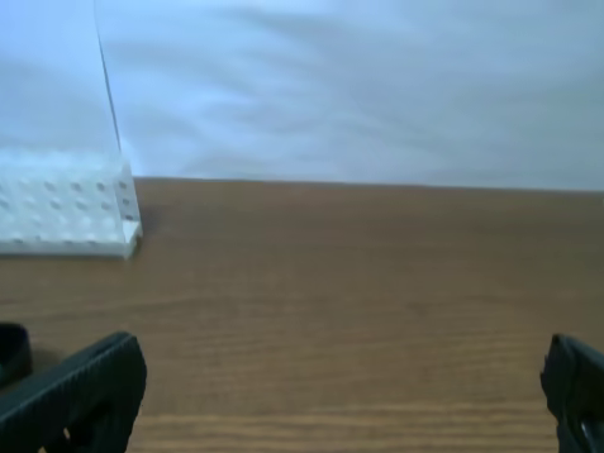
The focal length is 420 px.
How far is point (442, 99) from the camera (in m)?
0.567
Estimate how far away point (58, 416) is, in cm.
7.2
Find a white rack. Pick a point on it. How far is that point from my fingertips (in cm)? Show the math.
Where the fingertips would meet: at (343, 359), depth ≈ 9.9 cm
White rack: at (31, 201), depth ≈ 38.9 cm
Ahead = object depth - fingertip depth = 38.9 - 9.9 = 29.0 cm
Right of the fingertips ≈ -29.5 cm
Down from the fingertips ≈ -5.9 cm
Distance = sqrt(ahead^2 + right^2 + down^2) = sqrt(29.0^2 + (-29.5)^2 + (-5.9)^2) = 41.8 cm
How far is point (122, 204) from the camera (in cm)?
41.3
